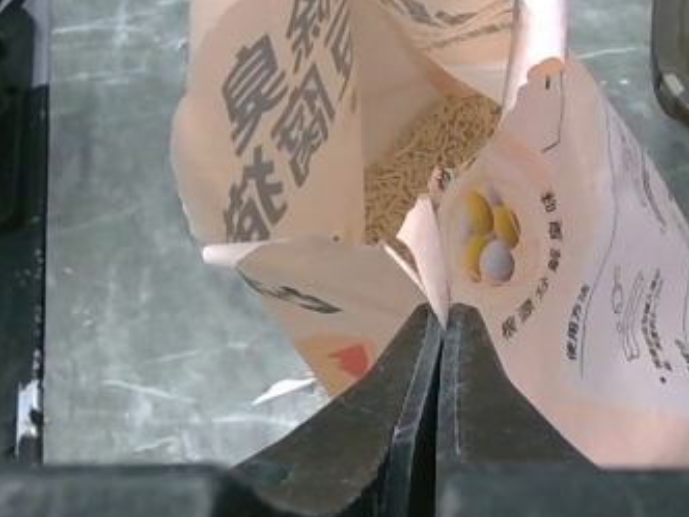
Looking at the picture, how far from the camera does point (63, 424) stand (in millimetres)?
404

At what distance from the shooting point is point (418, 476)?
0.076 m

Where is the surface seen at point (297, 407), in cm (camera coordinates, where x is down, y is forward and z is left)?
(6.5, 36.7, 1.9)

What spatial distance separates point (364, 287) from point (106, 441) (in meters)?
0.265

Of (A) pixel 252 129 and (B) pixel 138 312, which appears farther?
(B) pixel 138 312

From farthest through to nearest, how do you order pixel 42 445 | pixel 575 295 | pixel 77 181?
1. pixel 77 181
2. pixel 42 445
3. pixel 575 295

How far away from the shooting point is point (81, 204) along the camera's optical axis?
484 mm

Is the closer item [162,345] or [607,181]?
[607,181]

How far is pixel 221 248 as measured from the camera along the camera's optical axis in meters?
0.175

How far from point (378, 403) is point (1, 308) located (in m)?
0.402

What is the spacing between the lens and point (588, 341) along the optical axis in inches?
6.96

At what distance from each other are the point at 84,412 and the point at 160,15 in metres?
0.282

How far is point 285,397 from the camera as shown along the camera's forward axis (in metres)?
0.372

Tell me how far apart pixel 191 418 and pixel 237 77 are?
24.2cm

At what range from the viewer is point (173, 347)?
0.408m

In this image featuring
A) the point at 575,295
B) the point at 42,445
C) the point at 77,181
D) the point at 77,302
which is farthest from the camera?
the point at 77,181

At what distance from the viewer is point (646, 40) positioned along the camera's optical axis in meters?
0.416

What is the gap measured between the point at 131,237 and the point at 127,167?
2.11 inches

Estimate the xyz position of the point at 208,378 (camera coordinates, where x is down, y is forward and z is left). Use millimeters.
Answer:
(55, 391, 61)

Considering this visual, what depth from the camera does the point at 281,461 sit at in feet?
0.267

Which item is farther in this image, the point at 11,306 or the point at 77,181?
the point at 77,181

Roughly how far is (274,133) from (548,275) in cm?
6.6

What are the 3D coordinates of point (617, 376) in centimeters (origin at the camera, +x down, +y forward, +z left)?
(2.8, 18.4, -6.3)
